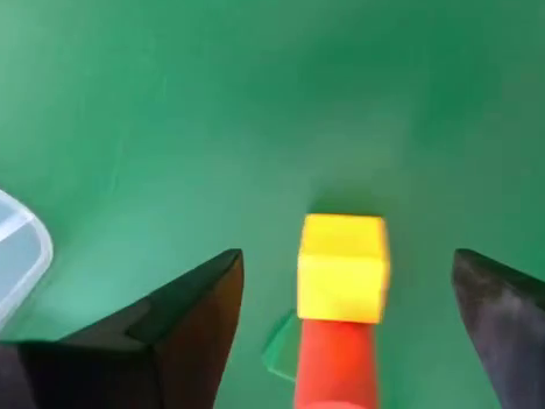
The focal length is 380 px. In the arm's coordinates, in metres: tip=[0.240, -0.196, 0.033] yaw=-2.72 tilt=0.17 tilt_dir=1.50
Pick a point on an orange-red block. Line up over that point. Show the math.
Orange-red block: pixel (337, 365)
Where the gripper would land: (353, 201)
Offset right in the picture: about -0.004 m
Offset up in the picture: about -0.031 m
Picture right, in the arm's axes = (cos(yaw), sin(yaw)) = (cos(-2.72), sin(-2.72)) = (-0.912, -0.409)
Picture up, in the arm's axes = (-sin(yaw), cos(yaw)) = (0.409, -0.912)
Move = offset right * picture right + offset up * picture up = -0.004 * (-0.912, -0.409) + (-0.031) * (0.409, -0.912) = (-0.009, 0.030) m
Target = tip + move = (0.240, -0.196) + (-0.009, 0.030) = (0.231, -0.166) m
Length of the move = sqrt((-0.009)^2 + 0.030^2) = 0.031 m
Already lined up (within 0.02 m)? 0.031 >= 0.02, so no
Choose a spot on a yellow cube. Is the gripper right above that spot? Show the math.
Yellow cube: pixel (342, 267)
Where the gripper would land: (353, 201)
Offset right in the picture: about -0.003 m
Offset up in the picture: about -0.007 m
Picture right, in the arm's axes = (cos(yaw), sin(yaw)) = (cos(-2.72), sin(-2.72)) = (-0.912, -0.409)
Picture up, in the arm's axes = (-sin(yaw), cos(yaw)) = (0.409, -0.912)
Move = offset right * picture right + offset up * picture up = -0.003 * (-0.912, -0.409) + (-0.007) * (0.409, -0.912) = (0.000, 0.008) m
Target = tip + move = (0.240, -0.196) + (0.000, 0.008) = (0.240, -0.188) m
Length of the move = sqrt(0.000^2 + 0.008^2) = 0.008 m
Lined up (within 0.02 m)? 0.008 < 0.02, so yes
